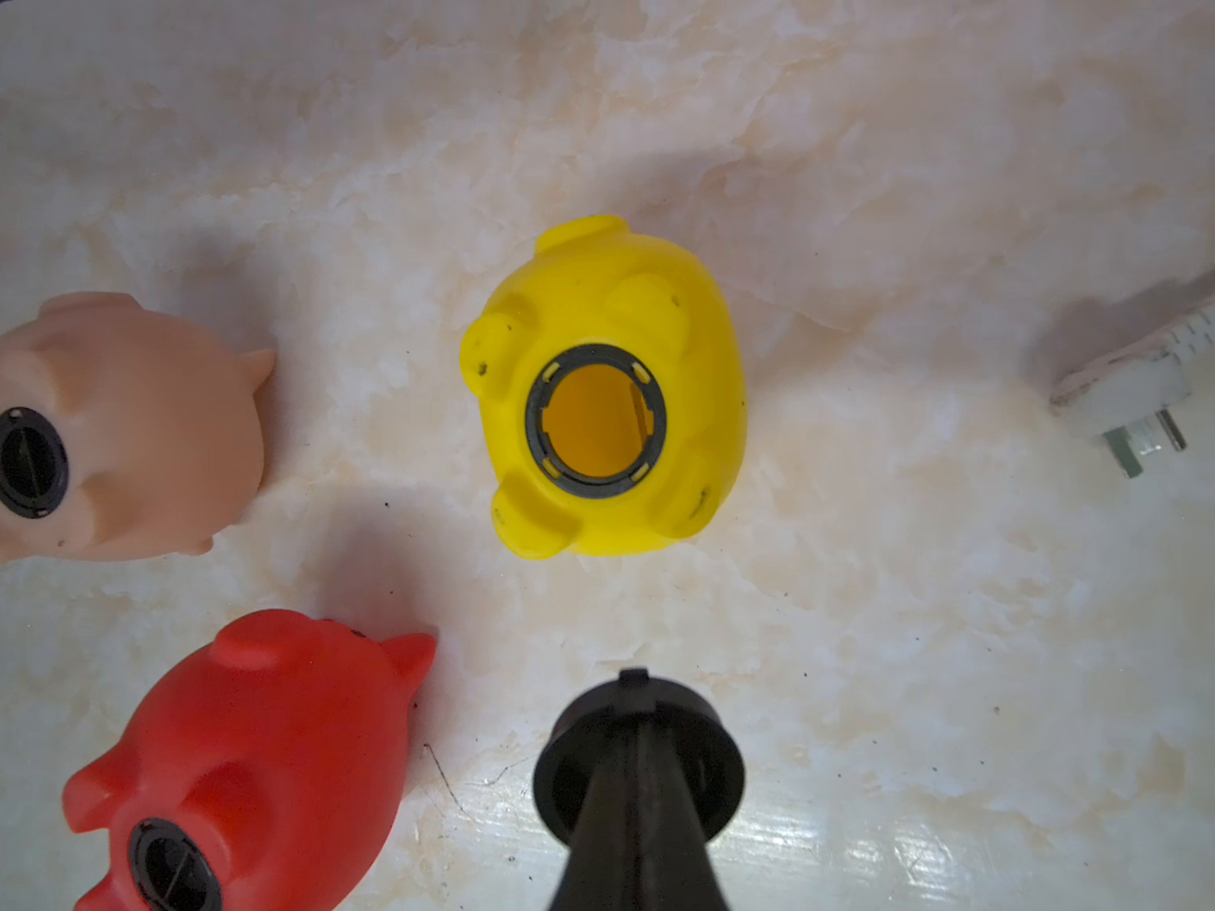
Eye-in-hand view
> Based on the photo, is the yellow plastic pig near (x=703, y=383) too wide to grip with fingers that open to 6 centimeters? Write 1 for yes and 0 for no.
1
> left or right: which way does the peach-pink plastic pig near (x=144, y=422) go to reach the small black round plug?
right
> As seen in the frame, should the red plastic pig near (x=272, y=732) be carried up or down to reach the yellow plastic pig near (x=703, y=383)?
up
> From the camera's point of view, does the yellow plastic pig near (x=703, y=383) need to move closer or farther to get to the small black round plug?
closer
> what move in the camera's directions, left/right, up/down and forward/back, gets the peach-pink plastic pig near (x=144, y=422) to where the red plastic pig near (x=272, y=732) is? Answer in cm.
right: 8 centimeters / down: 11 centimeters / back: 4 centimeters
